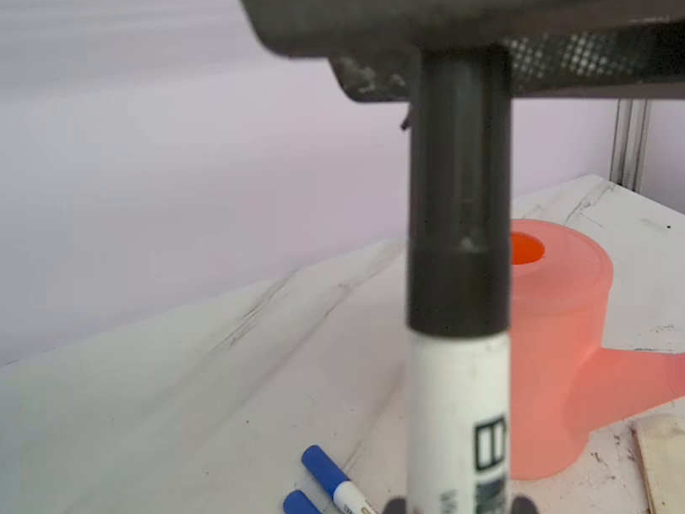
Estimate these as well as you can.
**Question:** Estimate the distance from the camera to the pink watering can @ (554, 343). Reply in plain English.
**Answer:** Looks like 29.1 cm.

**Question:** Estimate depth: point (288, 373). Reply in plain English.
**Answer:** Somewhere near 44.3 cm.

**Question:** What's the distance from my viewpoint to the white pen @ (461, 414)? Reply in plain English.
**Answer:** About 6.7 cm from the camera.

